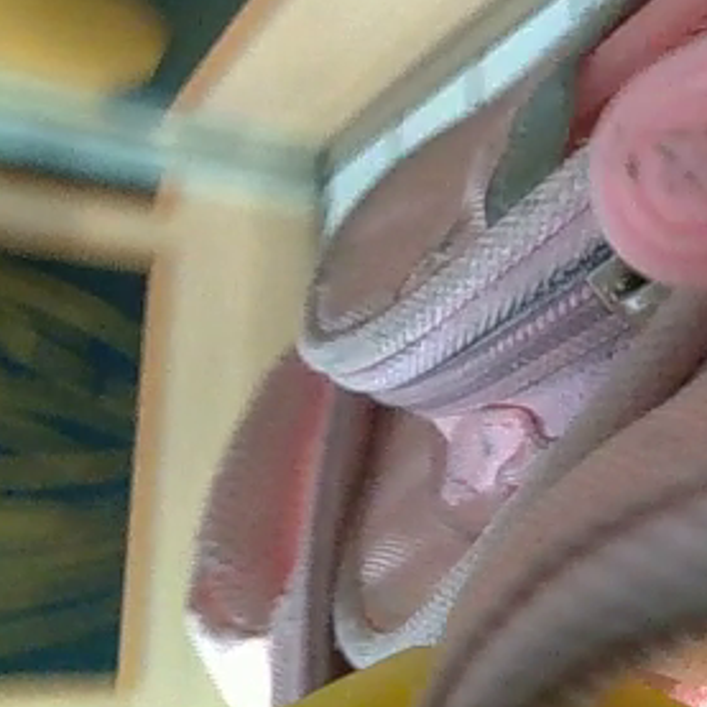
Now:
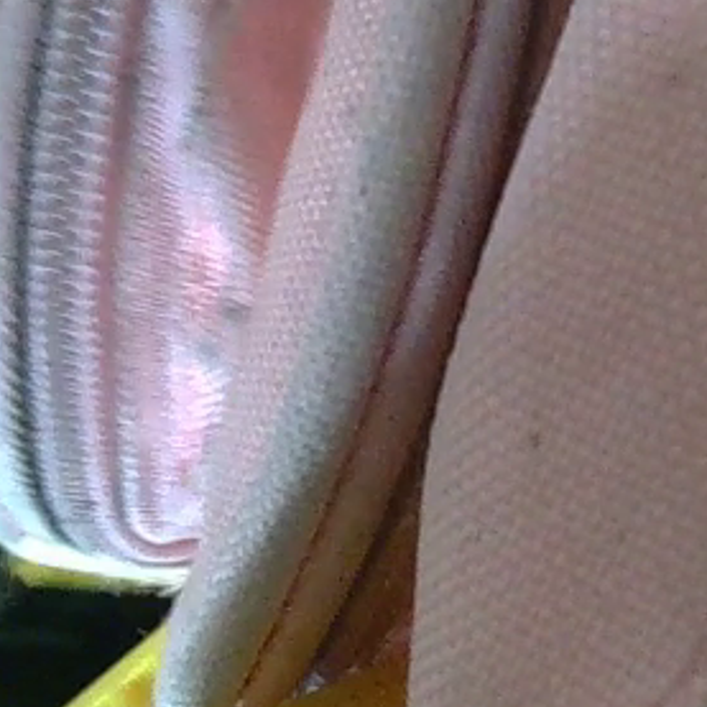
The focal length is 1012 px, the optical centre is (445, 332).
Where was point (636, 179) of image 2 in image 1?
out of view
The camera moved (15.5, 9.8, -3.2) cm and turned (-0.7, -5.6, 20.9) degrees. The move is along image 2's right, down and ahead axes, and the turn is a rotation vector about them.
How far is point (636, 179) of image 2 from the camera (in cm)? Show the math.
Same point in image 1: out of view, so can't triangulate
Estimated depth ≈ 7.2 cm
